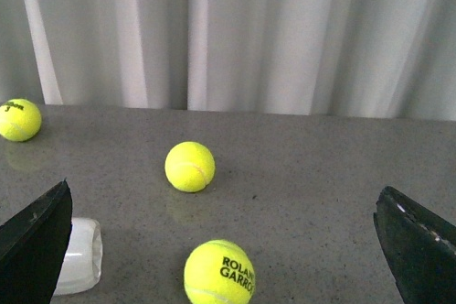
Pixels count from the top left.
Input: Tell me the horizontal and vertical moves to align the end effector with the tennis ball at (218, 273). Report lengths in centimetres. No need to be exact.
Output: Translate 2 cm to the right and 22 cm down.
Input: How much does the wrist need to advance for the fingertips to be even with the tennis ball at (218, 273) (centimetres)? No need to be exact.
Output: The tennis ball at (218, 273) is 13 cm ahead.
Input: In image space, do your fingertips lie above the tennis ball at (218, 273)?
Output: Yes.
